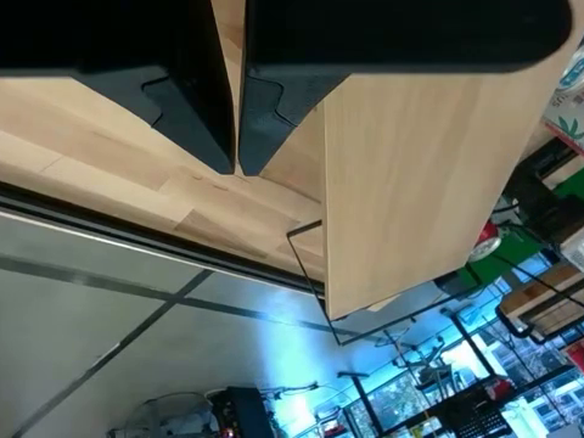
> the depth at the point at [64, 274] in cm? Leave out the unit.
158
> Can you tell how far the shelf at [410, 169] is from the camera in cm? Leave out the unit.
30
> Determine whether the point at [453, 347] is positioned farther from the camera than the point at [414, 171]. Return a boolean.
true
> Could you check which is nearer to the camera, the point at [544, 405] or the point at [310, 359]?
point at [544, 405]
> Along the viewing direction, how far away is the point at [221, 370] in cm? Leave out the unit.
279
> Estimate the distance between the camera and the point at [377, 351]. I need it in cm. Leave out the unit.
339
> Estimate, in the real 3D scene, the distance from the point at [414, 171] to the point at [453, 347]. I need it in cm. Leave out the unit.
299
